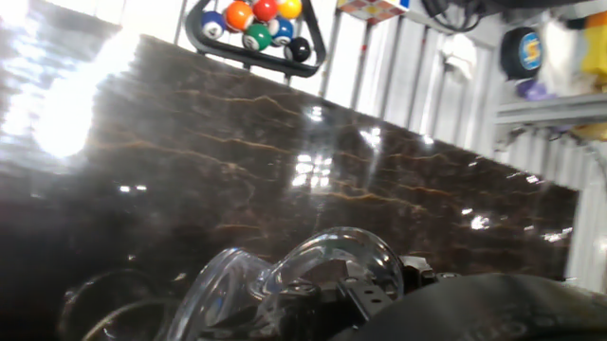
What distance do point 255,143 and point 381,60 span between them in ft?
0.633

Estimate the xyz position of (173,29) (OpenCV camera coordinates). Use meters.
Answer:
(-0.118, -0.124, 0.371)

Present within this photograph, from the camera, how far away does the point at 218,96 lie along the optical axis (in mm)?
391

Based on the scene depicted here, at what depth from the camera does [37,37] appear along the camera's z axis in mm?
315

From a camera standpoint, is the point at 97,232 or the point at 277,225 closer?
the point at 97,232

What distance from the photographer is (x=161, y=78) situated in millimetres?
364

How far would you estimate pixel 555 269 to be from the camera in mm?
731

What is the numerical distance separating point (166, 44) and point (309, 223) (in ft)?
0.718

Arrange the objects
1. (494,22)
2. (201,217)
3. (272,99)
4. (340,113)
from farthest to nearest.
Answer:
1. (494,22)
2. (340,113)
3. (272,99)
4. (201,217)

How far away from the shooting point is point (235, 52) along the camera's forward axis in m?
0.396

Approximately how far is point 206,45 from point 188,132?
79 millimetres

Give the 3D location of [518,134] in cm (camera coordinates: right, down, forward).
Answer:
(29.8, -5.6, 61.7)

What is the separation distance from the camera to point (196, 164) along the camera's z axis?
15.03 inches

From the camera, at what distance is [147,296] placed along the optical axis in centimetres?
36.1

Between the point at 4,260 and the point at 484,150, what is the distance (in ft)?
1.849

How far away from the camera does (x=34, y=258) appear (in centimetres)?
31.6

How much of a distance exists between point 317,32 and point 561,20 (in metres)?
0.470

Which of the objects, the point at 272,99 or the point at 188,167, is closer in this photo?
the point at 188,167

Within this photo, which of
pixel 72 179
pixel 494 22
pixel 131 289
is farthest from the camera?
pixel 494 22

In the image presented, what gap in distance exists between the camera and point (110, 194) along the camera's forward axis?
13.54 inches

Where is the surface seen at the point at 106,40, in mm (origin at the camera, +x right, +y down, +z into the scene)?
(-160, -105, 340)

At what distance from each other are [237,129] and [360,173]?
157 mm

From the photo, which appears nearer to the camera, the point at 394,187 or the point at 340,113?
the point at 340,113
